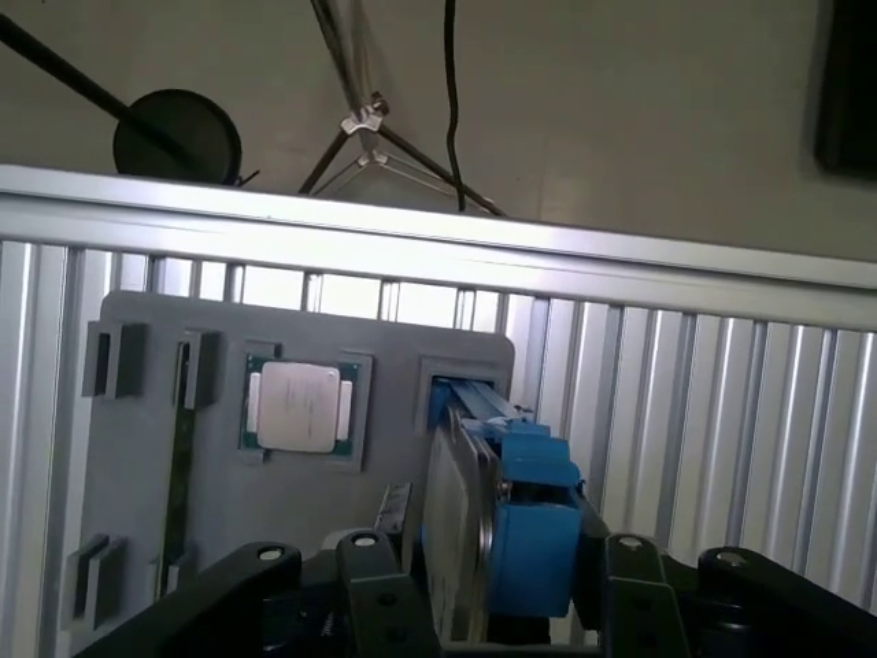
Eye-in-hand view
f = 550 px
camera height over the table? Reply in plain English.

The lens's height over the table is 28.0 cm.

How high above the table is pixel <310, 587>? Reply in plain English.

Measured up from the table, pixel <310, 587> is at 17.9 cm.

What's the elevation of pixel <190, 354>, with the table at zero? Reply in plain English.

Relative to the table, the height of pixel <190, 354> is 2.8 cm.

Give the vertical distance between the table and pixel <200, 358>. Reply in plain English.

Measured up from the table, pixel <200, 358> is at 2.7 cm.

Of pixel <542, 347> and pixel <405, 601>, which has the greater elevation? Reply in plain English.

Of pixel <542, 347> and pixel <405, 601>, pixel <405, 601> is higher.

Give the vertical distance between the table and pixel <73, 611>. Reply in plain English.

Relative to the table, the height of pixel <73, 611> is 2.7 cm.

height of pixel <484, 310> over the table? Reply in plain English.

Relative to the table, the height of pixel <484, 310> is 0.0 cm.

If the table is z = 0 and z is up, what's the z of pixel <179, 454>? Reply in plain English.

Relative to the table, the height of pixel <179, 454> is 1.7 cm.

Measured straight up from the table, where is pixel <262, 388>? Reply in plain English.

Pixel <262, 388> is 2.0 cm above the table.

